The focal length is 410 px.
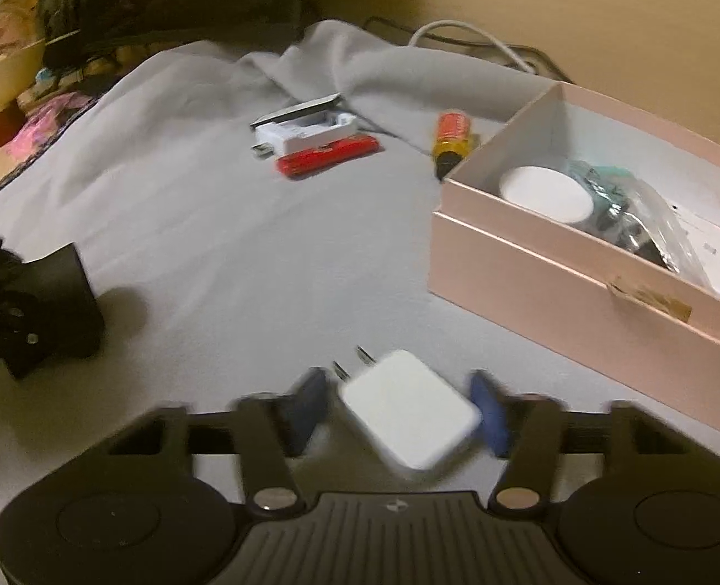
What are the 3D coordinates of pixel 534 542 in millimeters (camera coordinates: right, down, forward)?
(23, 34, 45)

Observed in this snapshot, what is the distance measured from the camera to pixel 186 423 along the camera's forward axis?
3.22 inches

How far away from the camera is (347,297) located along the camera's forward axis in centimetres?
21.3

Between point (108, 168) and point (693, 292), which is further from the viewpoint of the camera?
point (108, 168)

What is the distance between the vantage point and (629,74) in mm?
300

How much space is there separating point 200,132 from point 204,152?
51mm

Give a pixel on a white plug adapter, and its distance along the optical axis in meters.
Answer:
(411,415), 0.125 meters

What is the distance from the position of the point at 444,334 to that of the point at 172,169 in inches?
10.92

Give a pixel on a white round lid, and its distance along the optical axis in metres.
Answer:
[548, 194], 0.202 metres

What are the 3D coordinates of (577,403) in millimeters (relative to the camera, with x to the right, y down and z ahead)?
(95, 50, 160)

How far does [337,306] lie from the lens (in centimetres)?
20.8

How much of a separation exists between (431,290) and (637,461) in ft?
0.519

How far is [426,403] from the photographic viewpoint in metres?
0.128

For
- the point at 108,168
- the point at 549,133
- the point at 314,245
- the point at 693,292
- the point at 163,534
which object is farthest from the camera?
the point at 108,168

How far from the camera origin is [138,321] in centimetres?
20.3

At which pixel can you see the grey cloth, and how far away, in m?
[215, 216], 0.270 m

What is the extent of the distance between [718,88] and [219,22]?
559 millimetres

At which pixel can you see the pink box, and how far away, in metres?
(601, 311), 0.149 metres

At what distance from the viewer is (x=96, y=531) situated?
4.2cm

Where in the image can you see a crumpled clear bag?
(639, 222)

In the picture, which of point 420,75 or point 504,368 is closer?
point 504,368

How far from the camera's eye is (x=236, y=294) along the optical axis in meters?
0.215

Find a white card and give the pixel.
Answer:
(714, 253)
